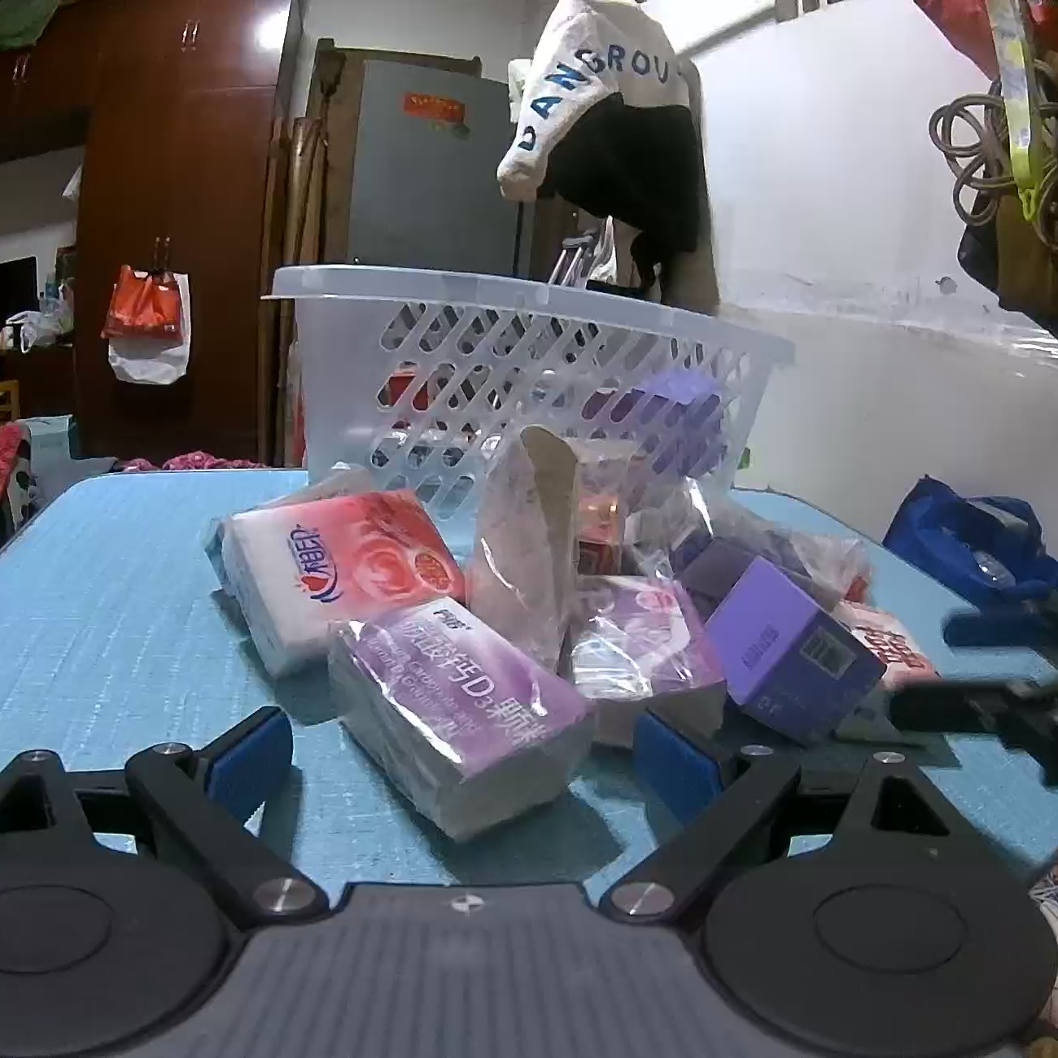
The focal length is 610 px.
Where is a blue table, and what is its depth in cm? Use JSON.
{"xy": [80, 652], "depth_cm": 18.3}
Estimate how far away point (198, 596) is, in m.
0.229
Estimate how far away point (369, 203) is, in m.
2.142
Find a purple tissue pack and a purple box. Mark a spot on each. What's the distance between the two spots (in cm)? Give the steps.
Purple tissue pack: pixel (462, 701), depth ≈ 13.2 cm
Purple box: pixel (796, 652), depth ≈ 14.7 cm
Difference across the image ≈ 9.1 cm
Depth difference = 14.7 − 13.2 = 1.5 cm
Total distance = √(difference across the image² + depth difference²) = √(9.1² + 1.5²) = 9.2 cm
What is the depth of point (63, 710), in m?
0.156
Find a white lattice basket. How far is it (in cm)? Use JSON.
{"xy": [511, 359], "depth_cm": 25.4}
